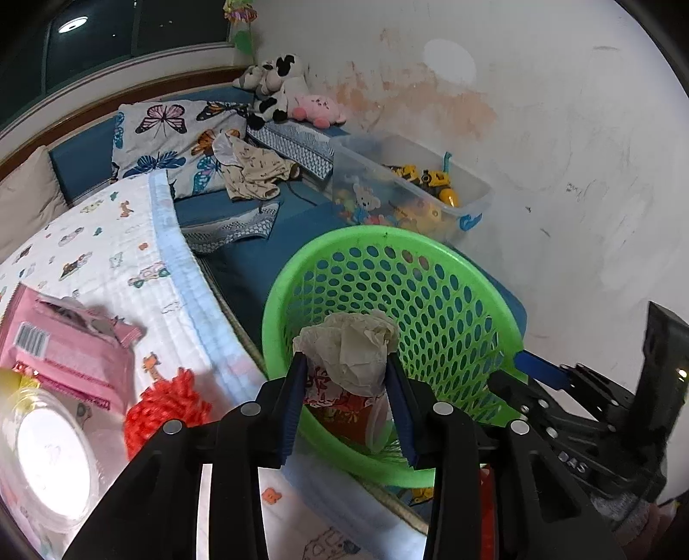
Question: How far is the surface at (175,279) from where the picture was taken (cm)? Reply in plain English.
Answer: 22.0 centimetres.

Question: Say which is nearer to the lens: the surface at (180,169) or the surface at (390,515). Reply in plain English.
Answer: I'd say the surface at (390,515).

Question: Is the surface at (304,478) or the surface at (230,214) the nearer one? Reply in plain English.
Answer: That's the surface at (304,478).

